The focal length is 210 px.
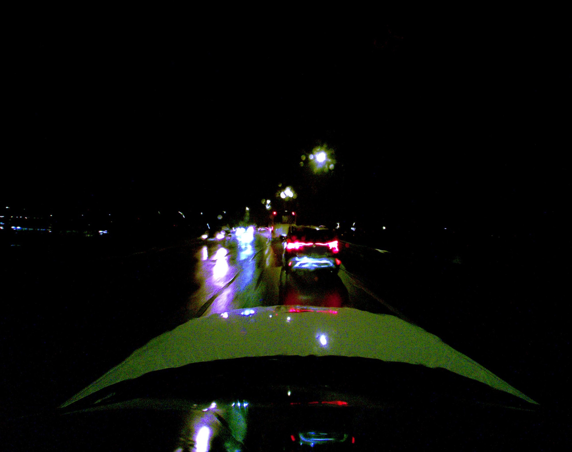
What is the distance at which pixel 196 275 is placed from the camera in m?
6.56

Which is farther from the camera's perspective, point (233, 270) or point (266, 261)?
point (266, 261)

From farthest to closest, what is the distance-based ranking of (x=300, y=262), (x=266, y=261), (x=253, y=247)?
1. (x=253, y=247)
2. (x=266, y=261)
3. (x=300, y=262)

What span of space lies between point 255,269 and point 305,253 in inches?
95.2

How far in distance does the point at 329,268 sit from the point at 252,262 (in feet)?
13.5

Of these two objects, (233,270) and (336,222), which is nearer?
(336,222)

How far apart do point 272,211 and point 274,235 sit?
92.7 inches

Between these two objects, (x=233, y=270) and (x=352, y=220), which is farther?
(x=352, y=220)

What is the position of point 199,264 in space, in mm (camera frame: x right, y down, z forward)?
(-3551, 1559, 8392)

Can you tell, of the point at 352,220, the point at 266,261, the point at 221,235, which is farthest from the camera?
the point at 352,220

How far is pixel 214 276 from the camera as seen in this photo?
21.5 ft

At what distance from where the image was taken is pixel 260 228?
180 ft

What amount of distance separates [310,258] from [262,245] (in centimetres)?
1139

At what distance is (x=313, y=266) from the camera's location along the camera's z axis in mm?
5716

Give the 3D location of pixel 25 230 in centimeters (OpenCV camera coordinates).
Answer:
(-1196, 27, 967)

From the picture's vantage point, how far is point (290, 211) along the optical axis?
21119 mm

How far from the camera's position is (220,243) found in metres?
18.3

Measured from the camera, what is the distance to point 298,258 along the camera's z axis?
19.3 ft

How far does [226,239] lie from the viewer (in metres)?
19.0

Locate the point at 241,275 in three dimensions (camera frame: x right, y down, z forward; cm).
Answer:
(-151, 155, 658)

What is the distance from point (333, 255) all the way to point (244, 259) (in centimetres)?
520

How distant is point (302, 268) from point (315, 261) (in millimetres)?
404

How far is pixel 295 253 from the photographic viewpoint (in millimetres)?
5843
